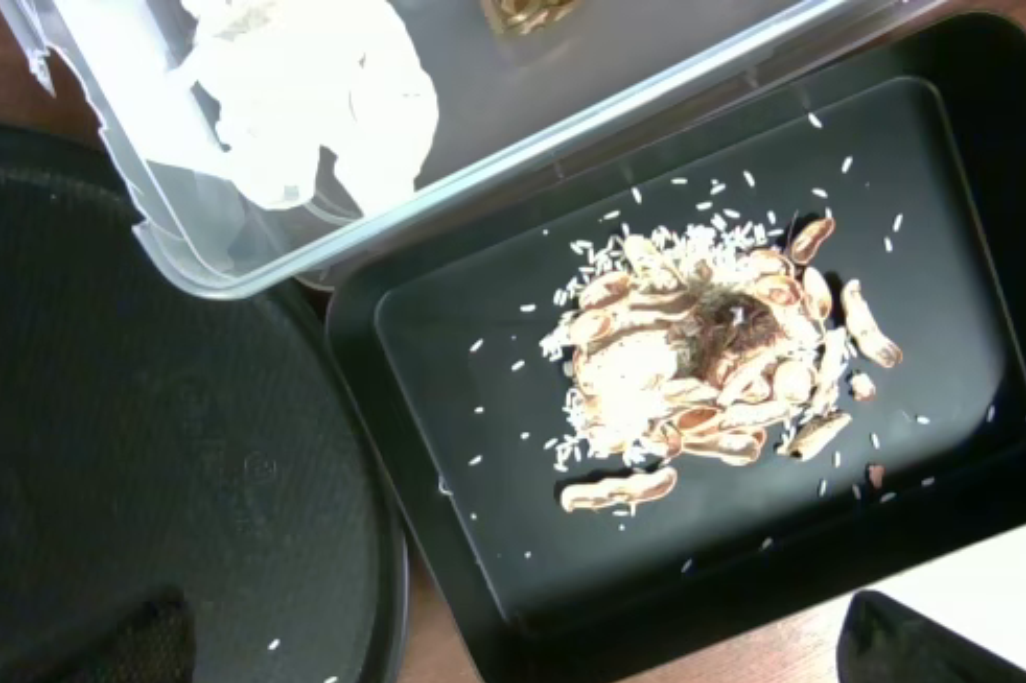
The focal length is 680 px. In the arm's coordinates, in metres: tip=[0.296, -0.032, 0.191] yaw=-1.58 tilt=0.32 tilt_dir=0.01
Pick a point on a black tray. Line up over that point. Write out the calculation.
Black tray: at (1020, 249)
Going straight down, the gripper lands at: (517, 406)
Error right in the picture ≈ 0.204 m
Error up in the picture ≈ 0.067 m
Picture right, in the arm's axes = (cos(yaw), sin(yaw)) = (cos(-1.58), sin(-1.58)) = (-0.009, -1.000)
Picture up, in the arm's axes = (-sin(yaw), cos(yaw)) = (1.000, -0.009)
Move = error right * picture right + error up * picture up = 0.204 * (-0.009, -1.000) + 0.067 * (1.000, -0.009) = (0.065, -0.205) m
Goal = tip + move = (0.296, -0.032) + (0.065, -0.205) = (0.361, -0.237) m
Length of the move = sqrt(0.065^2 + (-0.205)^2) = 0.215 m
Lined up already (within 0.02 m)? 0.215 >= 0.02, so no
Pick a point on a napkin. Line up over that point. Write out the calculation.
Napkin: at (301, 95)
Going straight down, the gripper lands at: (517, 406)
Error right in the picture ≈ -0.079 m
Error up in the picture ≈ 0.121 m
Picture right, in the arm's axes = (cos(yaw), sin(yaw)) = (cos(-1.58), sin(-1.58)) = (-0.009, -1.000)
Picture up, in the arm's axes = (-sin(yaw), cos(yaw)) = (1.000, -0.009)
Move = error right * picture right + error up * picture up = -0.079 * (-0.009, -1.000) + 0.121 * (1.000, -0.009) = (0.122, 0.078) m
Goal = tip + move = (0.296, -0.032) + (0.122, 0.078) = (0.418, 0.046) m
Length of the move = sqrt(0.122^2 + 0.078^2) = 0.145 m
Lined up already (within 0.02 m)? 0.145 >= 0.02, so no
